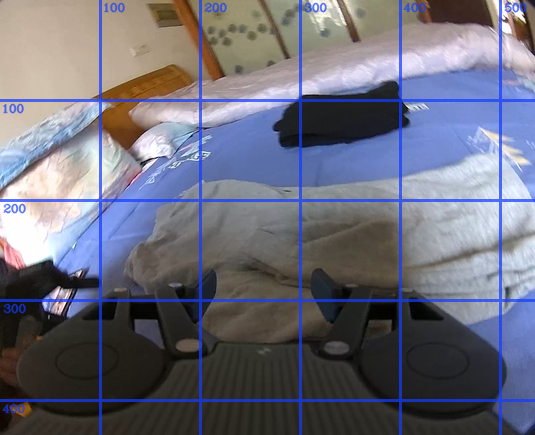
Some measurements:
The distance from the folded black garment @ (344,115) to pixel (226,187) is 27.5 centimeters.
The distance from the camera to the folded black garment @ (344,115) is 44.6 centimeters.
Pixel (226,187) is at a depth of 37.4 centimeters.
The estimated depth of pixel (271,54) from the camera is 192.5 centimeters.
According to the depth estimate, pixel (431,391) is 3.4 centimeters from the camera.
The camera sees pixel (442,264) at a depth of 16.2 centimeters.
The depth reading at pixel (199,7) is 171.2 centimeters.
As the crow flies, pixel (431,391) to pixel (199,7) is 268.5 centimeters.
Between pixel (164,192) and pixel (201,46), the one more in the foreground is pixel (164,192).
